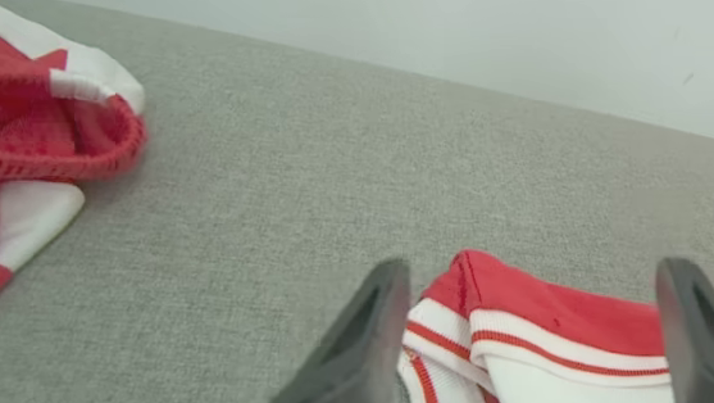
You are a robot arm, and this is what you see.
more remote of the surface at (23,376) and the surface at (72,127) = the surface at (72,127)
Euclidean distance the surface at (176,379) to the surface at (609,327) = 13 cm
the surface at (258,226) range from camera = 23 cm
